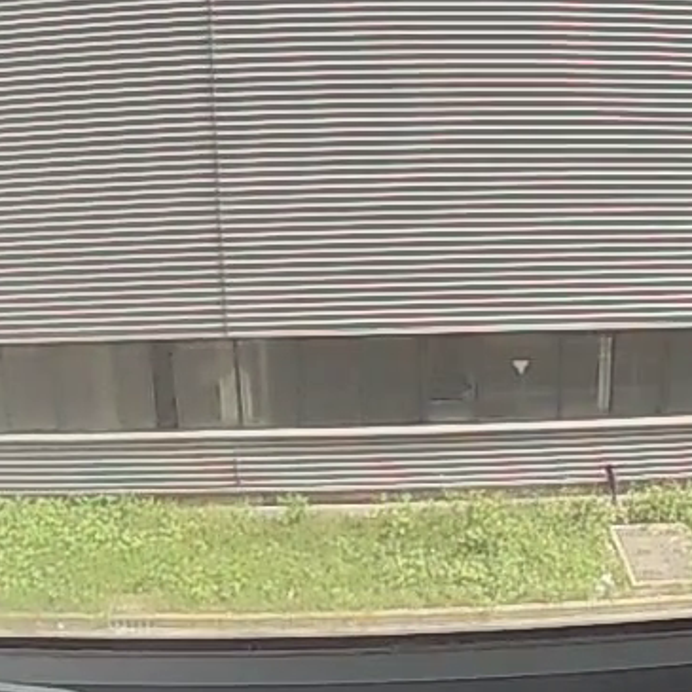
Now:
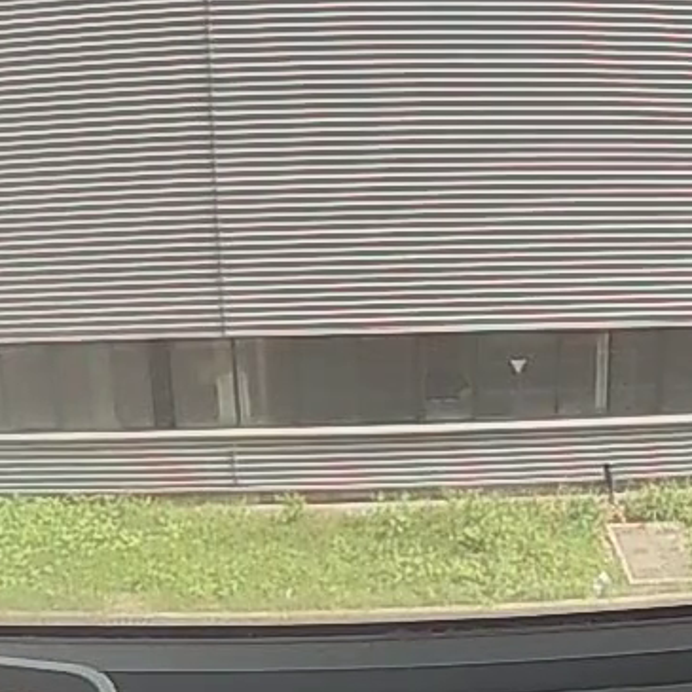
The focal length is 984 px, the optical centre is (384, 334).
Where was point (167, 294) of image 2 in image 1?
[171, 296]
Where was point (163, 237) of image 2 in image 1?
[162, 244]
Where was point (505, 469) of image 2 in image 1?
[509, 468]
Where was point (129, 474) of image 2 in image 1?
[128, 485]
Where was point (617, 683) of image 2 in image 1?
out of view
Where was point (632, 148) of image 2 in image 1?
[639, 154]
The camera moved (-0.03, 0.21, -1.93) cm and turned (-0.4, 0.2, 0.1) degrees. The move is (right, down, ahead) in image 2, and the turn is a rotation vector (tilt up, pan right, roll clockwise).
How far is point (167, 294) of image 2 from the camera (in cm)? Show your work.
Match in image 1: (171, 296)
Lens distortion: small
Corrected for the turn = (171, 296) rotated by (0.4, -0.2, -0.1) degrees = (167, 289)
Shift in y = 289 − 294 = -5 px, too small to triangulate
Estimated depth ≈ 104.1 cm
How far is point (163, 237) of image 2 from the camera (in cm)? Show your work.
Match in image 1: (162, 244)
Lens distortion: small
Corrected for the turn = (162, 244) rotated by (0.4, -0.2, -0.1) degrees = (158, 237)
Shift in x = 158 − 163 = -5 px, too small to triangulate
Estimated depth ≈ 102.3 cm
